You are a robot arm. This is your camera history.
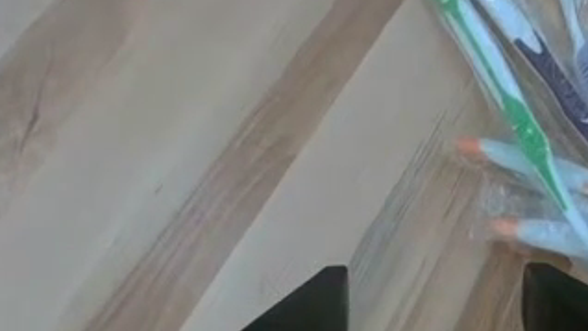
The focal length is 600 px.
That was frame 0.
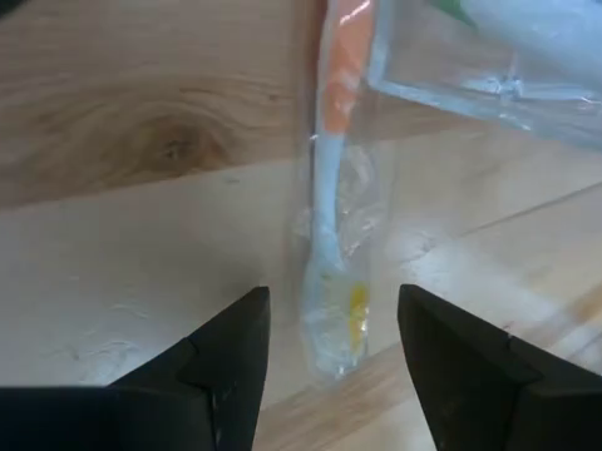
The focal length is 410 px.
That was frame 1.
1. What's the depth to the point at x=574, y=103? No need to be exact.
16 centimetres.
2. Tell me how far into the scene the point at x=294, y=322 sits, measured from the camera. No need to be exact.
13 centimetres.
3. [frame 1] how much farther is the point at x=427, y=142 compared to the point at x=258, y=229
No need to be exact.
2 centimetres.
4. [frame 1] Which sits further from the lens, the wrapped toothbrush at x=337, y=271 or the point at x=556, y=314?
The point at x=556, y=314.
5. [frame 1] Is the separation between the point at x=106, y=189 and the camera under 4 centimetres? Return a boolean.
False
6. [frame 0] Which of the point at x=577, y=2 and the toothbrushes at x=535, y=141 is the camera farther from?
The point at x=577, y=2.
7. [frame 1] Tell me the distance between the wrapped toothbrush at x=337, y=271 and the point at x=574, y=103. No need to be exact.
12 centimetres.
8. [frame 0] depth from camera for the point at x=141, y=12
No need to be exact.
29 centimetres.
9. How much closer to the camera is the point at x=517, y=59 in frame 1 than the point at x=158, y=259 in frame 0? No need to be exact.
13 centimetres.
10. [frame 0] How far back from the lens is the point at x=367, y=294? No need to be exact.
25 centimetres.
